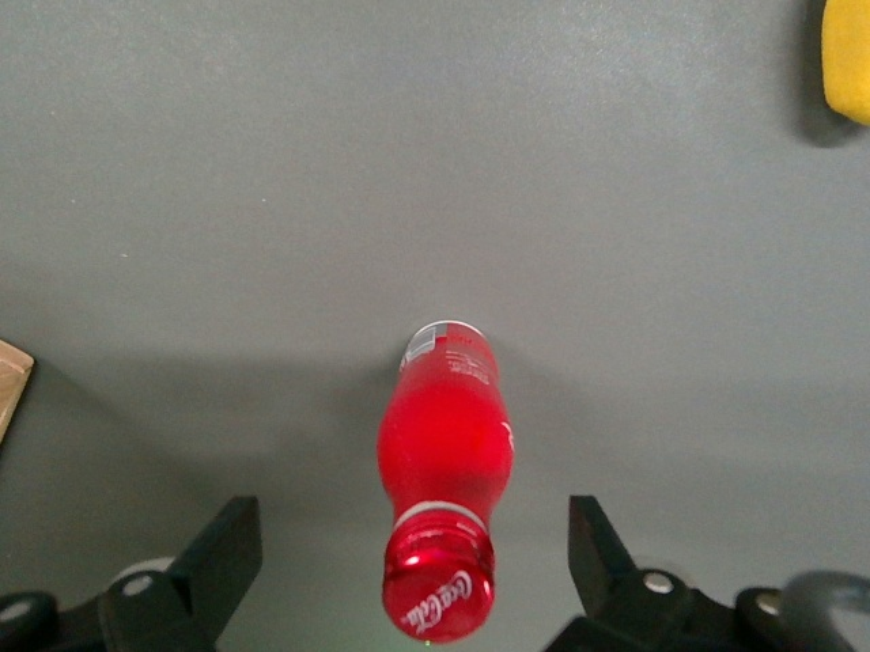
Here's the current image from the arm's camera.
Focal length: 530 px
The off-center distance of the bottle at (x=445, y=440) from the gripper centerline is 1 centimeter to the right.
